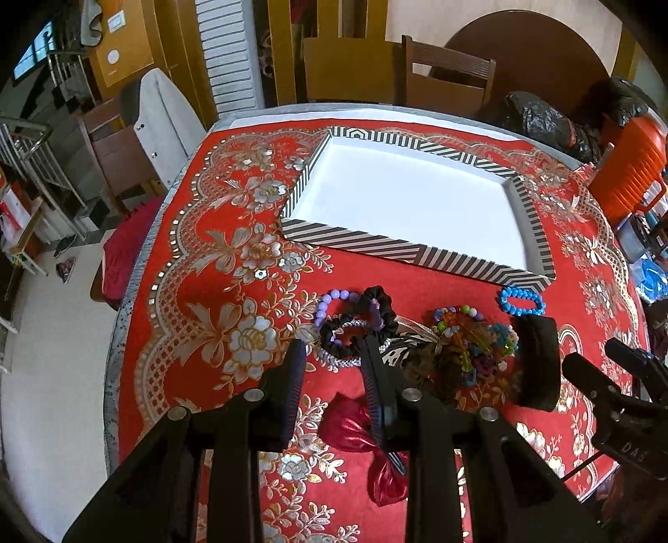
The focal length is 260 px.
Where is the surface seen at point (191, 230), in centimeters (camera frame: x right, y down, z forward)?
(-19.3, -6.7, 30.2)

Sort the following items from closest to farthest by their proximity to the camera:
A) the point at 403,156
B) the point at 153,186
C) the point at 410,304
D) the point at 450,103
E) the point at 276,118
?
the point at 410,304 < the point at 403,156 < the point at 276,118 < the point at 450,103 < the point at 153,186

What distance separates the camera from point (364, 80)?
741 mm

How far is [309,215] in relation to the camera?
0.307m

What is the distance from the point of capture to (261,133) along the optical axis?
42.4 cm

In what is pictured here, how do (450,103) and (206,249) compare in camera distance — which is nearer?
(206,249)

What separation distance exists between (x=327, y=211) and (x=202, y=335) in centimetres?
20.4

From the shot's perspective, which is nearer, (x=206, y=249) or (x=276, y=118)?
(x=206, y=249)

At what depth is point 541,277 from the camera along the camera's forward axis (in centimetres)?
22.5

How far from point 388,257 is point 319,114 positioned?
0.394 m

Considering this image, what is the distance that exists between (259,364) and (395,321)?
130mm

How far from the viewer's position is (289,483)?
16.8 centimetres

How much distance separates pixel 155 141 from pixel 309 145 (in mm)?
643

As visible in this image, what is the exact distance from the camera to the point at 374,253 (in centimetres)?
27.0

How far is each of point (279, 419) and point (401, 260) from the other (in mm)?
227

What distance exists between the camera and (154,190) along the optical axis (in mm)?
1055

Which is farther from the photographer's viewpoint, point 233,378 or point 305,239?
point 305,239

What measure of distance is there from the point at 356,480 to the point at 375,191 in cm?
33.6

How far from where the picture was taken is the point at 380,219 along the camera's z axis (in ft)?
1.003

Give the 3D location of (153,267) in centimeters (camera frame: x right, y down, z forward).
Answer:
(-23.5, -1.7, 27.2)

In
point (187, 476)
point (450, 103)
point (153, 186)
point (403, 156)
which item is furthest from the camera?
point (153, 186)

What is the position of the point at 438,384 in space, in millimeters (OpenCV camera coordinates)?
(92, 93, 203)

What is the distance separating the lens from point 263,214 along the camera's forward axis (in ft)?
1.025
